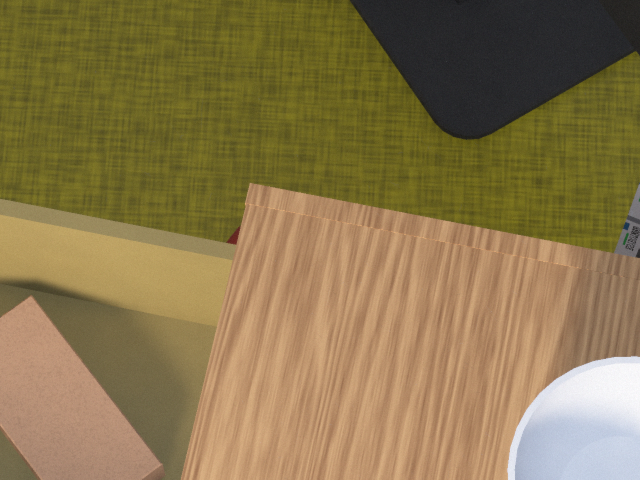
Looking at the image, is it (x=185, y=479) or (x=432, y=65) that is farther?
(x=432, y=65)

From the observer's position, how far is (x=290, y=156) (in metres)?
1.343

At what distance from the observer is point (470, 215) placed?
132.9 centimetres

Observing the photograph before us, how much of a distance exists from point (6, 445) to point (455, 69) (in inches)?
15.95

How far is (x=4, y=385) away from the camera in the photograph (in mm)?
1097

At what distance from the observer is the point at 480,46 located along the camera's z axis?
1.359 m

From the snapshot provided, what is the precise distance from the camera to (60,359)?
1.102m

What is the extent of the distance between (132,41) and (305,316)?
0.435 m

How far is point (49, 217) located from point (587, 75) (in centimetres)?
44.2

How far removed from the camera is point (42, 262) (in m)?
1.095

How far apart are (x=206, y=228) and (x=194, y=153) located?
0.051 meters

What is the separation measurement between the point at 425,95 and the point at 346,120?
0.169 ft

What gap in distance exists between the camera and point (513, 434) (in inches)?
37.93

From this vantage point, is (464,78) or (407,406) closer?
(407,406)

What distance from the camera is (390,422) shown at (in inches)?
38.00

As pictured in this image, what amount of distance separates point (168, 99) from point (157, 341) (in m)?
0.267

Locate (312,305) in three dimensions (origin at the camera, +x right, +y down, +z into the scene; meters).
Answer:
(-0.003, 0.030, 0.985)

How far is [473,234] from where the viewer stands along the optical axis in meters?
0.997

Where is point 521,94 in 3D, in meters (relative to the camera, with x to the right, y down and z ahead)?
(0.125, -0.091, 1.347)

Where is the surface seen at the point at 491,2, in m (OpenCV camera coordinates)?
(0.109, -0.150, 1.370)

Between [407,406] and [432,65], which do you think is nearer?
[407,406]
